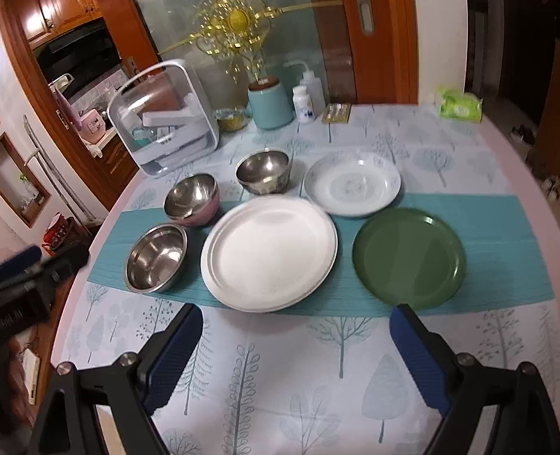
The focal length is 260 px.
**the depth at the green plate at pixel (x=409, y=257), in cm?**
34.1

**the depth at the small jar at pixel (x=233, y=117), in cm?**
70.7

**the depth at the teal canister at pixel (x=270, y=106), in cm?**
62.6

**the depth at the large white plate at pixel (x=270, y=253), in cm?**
42.0

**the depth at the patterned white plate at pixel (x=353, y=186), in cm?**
45.8

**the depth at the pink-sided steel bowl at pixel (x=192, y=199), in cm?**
51.0

